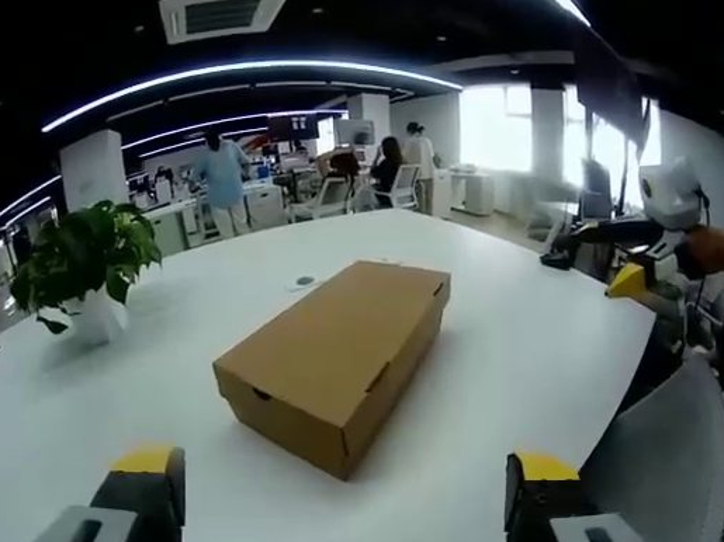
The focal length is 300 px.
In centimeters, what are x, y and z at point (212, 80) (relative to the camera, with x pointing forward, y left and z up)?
(353.9, 223.4, 313.4)

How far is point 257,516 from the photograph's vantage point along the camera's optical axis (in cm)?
18.4

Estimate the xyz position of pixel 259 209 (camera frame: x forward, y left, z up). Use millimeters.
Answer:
(2973, 1070, 674)

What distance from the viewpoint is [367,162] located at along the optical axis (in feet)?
12.734

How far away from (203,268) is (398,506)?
2.630 ft

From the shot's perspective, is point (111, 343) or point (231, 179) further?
point (231, 179)

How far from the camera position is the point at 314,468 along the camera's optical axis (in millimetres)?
239

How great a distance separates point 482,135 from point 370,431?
214.57 inches

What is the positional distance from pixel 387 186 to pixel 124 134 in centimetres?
548.6

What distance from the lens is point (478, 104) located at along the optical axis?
4.442 meters

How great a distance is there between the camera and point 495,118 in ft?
14.012

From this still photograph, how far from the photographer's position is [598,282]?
2.082ft

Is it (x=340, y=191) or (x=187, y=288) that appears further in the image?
(x=340, y=191)

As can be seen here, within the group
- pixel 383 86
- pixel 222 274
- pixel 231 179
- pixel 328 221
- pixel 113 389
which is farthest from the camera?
pixel 383 86

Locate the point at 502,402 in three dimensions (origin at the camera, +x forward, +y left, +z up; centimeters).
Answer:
(30.6, -17.5, -15.3)

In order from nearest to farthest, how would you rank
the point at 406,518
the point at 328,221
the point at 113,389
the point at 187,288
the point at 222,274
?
the point at 406,518, the point at 113,389, the point at 187,288, the point at 222,274, the point at 328,221

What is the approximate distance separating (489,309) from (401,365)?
0.302 m

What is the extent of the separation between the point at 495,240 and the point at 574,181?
3.934 m

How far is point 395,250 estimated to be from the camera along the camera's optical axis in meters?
0.822

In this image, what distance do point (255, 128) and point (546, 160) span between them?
5.532 m

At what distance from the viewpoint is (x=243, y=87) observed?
4150mm

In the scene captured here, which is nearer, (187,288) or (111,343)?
(111,343)

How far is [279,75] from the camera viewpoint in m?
4.004
